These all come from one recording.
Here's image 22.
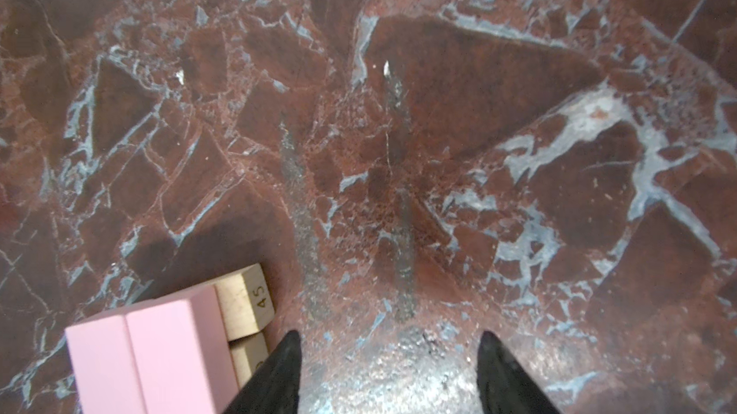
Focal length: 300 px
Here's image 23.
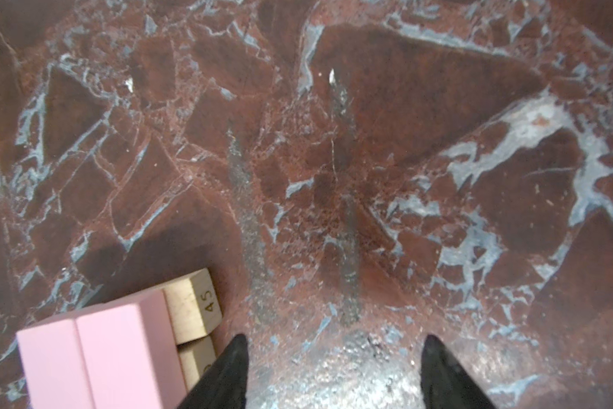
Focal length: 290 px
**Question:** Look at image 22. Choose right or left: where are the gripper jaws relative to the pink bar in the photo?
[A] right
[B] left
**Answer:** A

